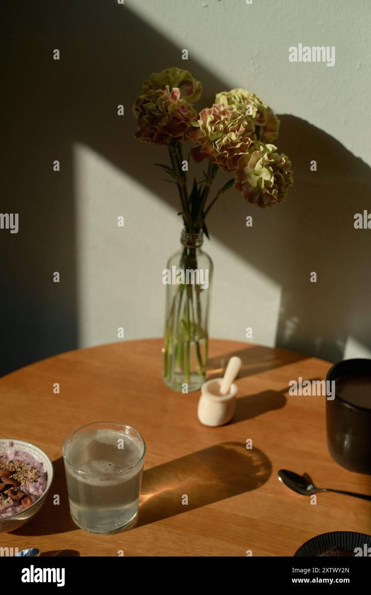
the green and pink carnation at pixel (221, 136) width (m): 0.072
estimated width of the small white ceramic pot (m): 0.042
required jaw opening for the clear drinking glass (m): 0.074
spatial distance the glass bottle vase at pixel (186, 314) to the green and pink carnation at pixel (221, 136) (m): 0.230
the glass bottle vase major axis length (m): 0.190
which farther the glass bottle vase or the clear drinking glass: glass bottle vase
